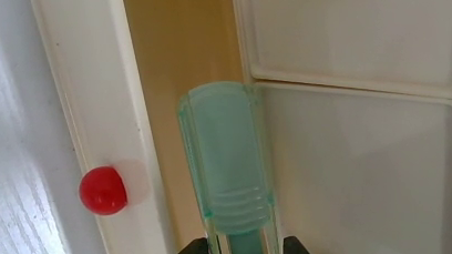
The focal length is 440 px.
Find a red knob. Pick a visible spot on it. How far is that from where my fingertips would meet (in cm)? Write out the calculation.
Where the fingertips would meet: pixel (246, 246), depth ≈ 14.9 cm
Red knob: pixel (102, 192), depth ≈ 16.7 cm
Ahead = object depth − fingertip depth = 16.7 − 14.9 = 1.8 cm
Right of the fingertips ≈ -5.6 cm
Down from the fingertips ≈ -1.8 cm
Distance = √(ahead² + right² + down²) = √(1.8² + (-5.6)² + (-1.8)²) = 6.2 cm
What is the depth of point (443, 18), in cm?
9.4
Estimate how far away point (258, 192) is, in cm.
13.1
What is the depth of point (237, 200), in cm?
13.0
